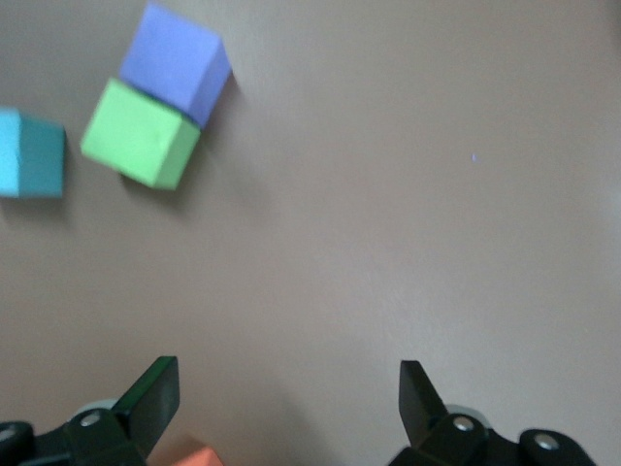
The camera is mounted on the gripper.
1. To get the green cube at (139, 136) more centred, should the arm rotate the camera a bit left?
yes
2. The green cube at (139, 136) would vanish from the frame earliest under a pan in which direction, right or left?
right
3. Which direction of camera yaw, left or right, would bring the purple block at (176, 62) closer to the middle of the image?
left
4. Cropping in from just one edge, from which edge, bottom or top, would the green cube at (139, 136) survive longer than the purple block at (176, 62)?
top
